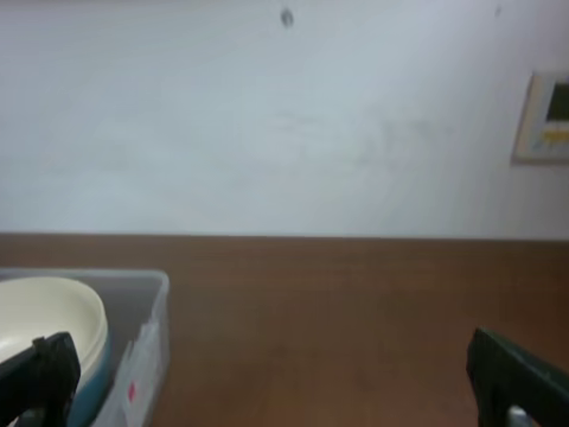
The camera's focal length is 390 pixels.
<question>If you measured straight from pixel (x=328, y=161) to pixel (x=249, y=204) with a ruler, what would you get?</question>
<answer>0.145 m.</answer>
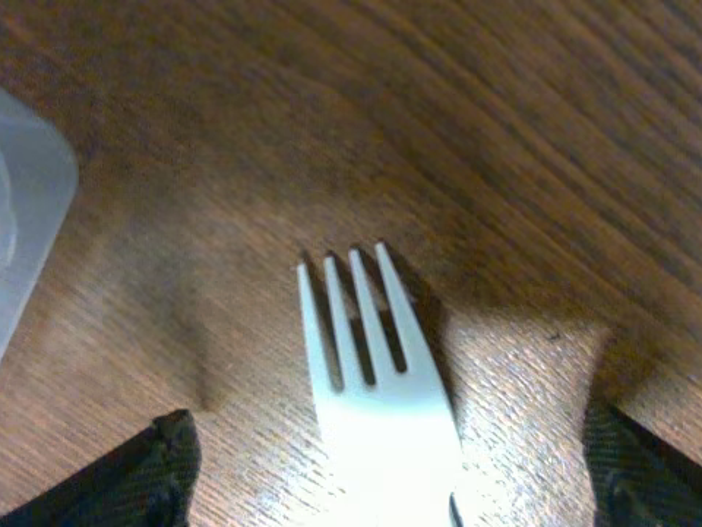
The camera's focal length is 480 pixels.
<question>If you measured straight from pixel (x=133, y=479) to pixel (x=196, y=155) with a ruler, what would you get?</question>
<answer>0.057 m.</answer>
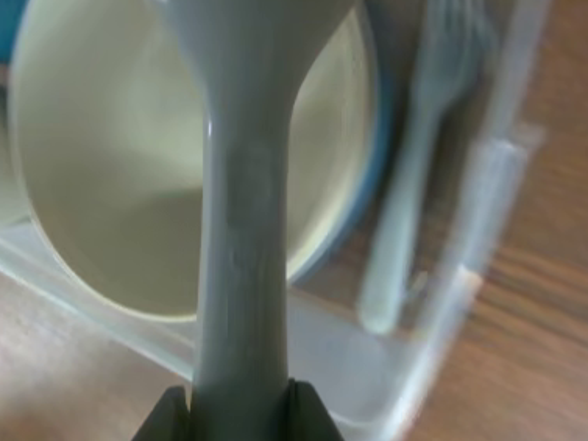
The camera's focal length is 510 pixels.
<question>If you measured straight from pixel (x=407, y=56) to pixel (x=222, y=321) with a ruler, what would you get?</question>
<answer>0.197 m.</answer>
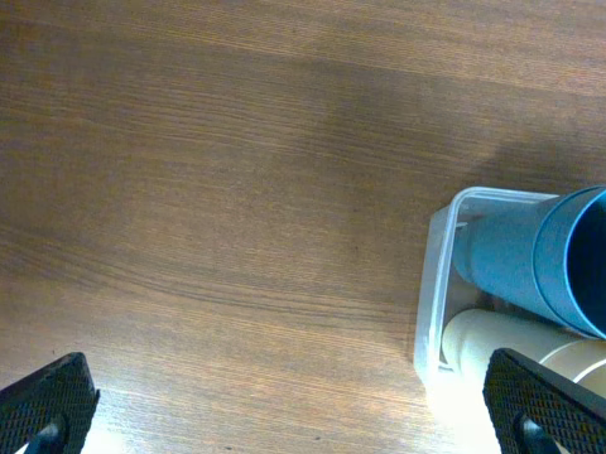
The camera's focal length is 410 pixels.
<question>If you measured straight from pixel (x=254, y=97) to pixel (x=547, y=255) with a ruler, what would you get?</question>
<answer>0.317 m.</answer>
